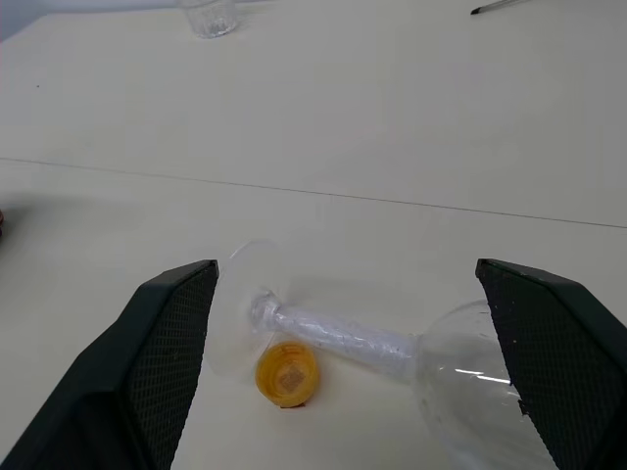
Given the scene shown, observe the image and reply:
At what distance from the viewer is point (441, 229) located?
24.2 centimetres

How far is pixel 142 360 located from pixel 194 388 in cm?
2.5

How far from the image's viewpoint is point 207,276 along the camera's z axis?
0.309 feet

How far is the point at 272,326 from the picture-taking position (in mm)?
218

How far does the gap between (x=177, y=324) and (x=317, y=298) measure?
15.4cm

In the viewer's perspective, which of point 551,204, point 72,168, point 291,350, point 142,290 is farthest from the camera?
point 72,168

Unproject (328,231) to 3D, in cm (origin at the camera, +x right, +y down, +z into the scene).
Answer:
(1.4, -0.2, 25.8)

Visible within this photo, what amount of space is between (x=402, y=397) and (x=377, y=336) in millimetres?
33

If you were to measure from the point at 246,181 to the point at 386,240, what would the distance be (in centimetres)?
12.6

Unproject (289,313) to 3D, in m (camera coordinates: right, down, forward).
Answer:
(-0.011, 0.045, 0.220)

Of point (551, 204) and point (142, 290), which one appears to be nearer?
point (142, 290)

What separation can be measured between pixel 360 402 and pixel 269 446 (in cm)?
4.6

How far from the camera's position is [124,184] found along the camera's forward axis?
1.105ft

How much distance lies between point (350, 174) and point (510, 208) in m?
0.112

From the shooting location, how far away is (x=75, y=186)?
34.8 cm

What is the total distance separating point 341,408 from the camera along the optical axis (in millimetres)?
183

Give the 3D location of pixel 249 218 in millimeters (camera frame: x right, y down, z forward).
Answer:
(-43, -12, 279)

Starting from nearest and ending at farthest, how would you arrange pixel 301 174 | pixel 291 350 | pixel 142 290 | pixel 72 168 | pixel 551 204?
pixel 142 290
pixel 291 350
pixel 551 204
pixel 301 174
pixel 72 168

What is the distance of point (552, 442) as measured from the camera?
0.072m

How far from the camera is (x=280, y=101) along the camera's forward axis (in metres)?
0.379

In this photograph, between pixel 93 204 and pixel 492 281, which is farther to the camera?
pixel 93 204

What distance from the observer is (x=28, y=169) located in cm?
38.2

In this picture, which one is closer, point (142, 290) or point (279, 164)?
point (142, 290)
